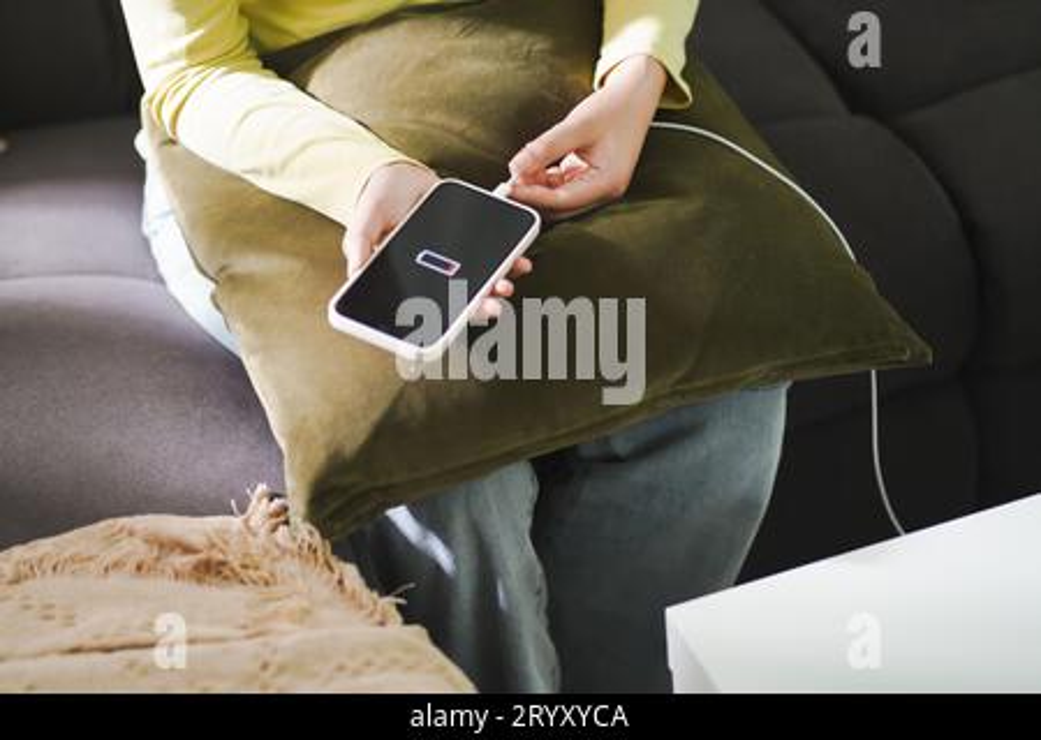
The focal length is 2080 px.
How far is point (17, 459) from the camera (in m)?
1.372
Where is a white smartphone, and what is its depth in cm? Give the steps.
Location: (436, 269)
Edges: (355, 336), (512, 202)
Span in pixels = √((512 - 355)² + (336 - 202)²) = 206 px
Actual span ≈ 13.0 cm
Depth = focal length · actual span / span in pixels = 2080 · 13.0 / 206 = 131.3 cm
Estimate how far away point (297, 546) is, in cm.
129.2
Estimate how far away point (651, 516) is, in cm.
141.1
